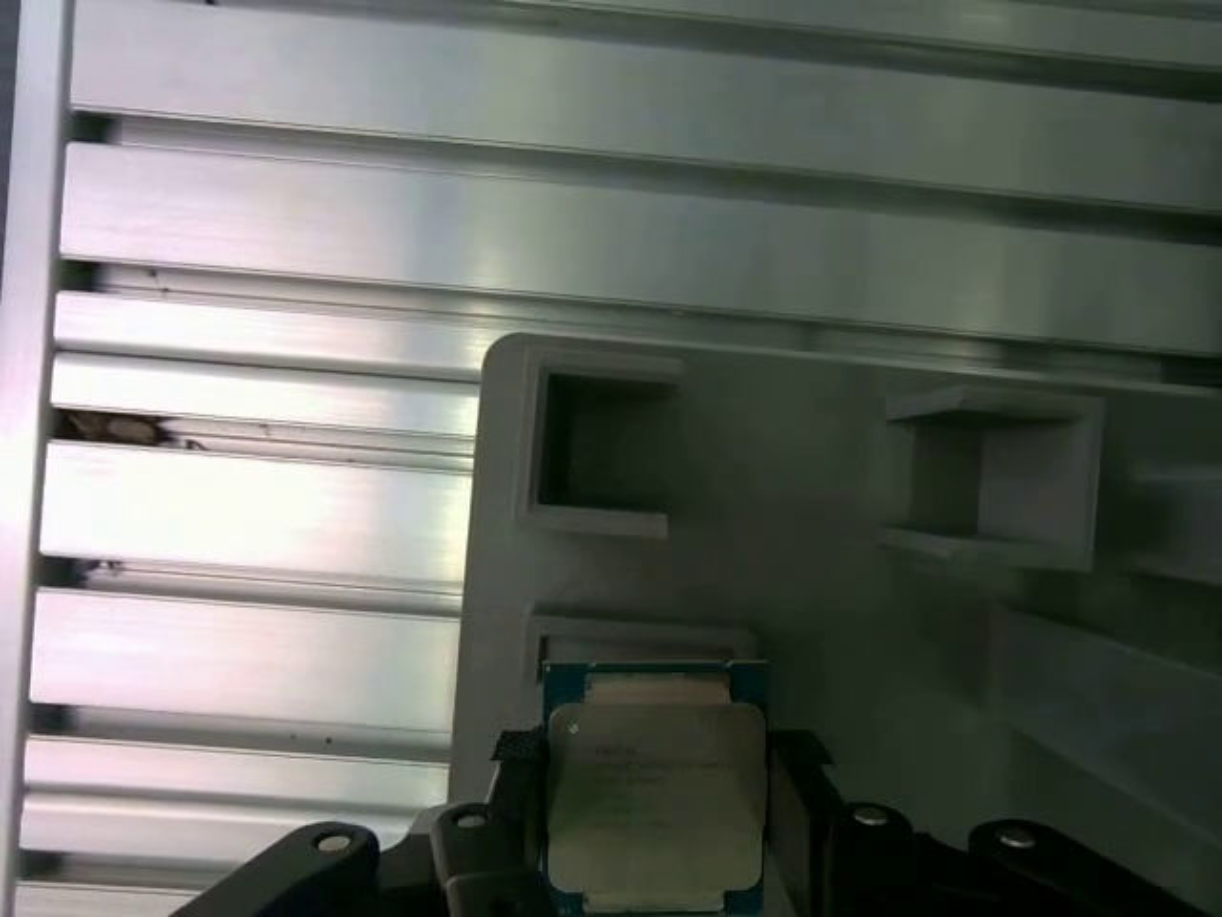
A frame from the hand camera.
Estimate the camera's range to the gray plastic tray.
200 millimeters
